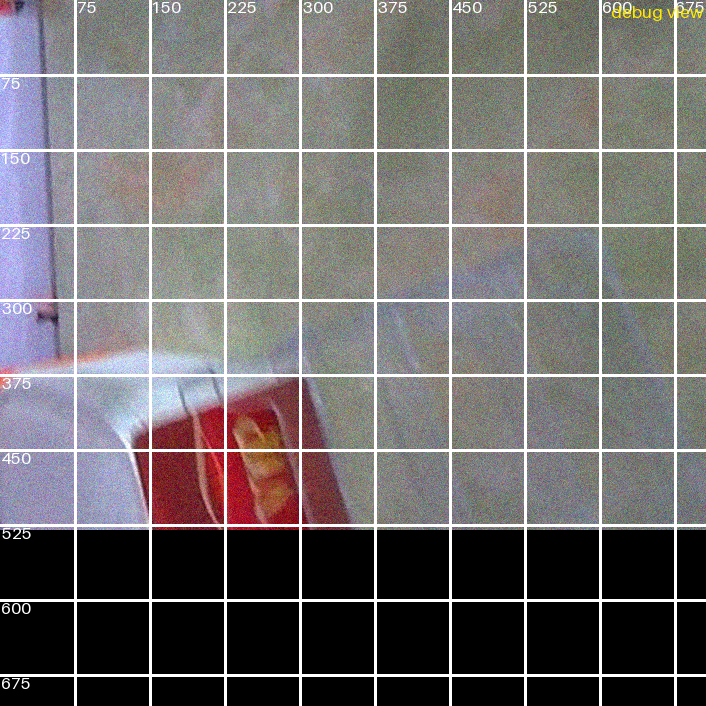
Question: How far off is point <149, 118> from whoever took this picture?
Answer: about 0.476 m

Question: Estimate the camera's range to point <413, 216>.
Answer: about 0.283 m

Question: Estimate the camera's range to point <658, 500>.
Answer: about 0.209 m

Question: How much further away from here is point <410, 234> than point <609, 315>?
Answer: about 0.069 m

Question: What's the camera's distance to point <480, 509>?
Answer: about 0.253 m

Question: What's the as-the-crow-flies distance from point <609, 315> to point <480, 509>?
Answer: about 0.087 m

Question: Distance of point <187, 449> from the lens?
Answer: about 0.222 m

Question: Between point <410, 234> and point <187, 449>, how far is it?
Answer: about 0.118 m

